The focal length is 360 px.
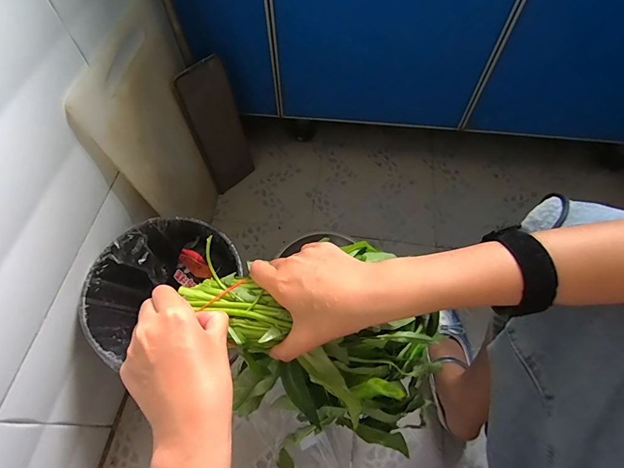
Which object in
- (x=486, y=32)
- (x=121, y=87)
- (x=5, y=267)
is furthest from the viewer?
(x=486, y=32)

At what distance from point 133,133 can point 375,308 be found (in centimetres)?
51.8

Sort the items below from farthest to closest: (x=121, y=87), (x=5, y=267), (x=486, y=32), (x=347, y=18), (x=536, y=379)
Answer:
(x=347, y=18) > (x=486, y=32) > (x=121, y=87) > (x=5, y=267) > (x=536, y=379)

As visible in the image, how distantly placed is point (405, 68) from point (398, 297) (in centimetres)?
72.9

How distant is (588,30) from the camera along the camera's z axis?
1.935 feet

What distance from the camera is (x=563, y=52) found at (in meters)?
0.67

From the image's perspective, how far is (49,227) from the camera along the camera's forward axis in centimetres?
46.4

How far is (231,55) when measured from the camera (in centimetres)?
76.7

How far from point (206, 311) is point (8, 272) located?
0.967ft

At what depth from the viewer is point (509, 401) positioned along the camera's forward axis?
37.9 centimetres

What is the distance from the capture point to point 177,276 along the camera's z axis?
62.3cm

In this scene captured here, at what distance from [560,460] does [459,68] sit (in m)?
0.73

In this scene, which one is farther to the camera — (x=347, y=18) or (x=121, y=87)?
(x=347, y=18)

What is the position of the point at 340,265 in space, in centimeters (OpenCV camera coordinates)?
(2.3, 2.7, 30.0)

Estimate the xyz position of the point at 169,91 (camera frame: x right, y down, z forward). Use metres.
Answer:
(-0.282, -0.280, 0.682)

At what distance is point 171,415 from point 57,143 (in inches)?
16.16

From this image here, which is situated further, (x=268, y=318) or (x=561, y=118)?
(x=561, y=118)

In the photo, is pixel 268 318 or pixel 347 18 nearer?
pixel 268 318

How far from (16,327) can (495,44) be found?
938mm

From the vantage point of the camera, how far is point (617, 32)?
1.830 feet

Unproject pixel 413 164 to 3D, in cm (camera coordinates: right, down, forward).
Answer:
(27.9, -19.4, 101.0)

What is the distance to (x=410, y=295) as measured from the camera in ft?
0.88

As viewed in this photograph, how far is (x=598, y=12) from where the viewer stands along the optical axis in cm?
54.4
